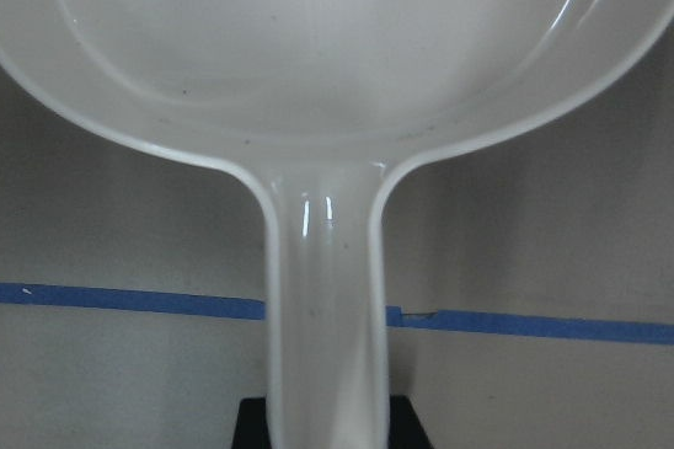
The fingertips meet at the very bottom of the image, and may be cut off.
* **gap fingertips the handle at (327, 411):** 0.007 meters
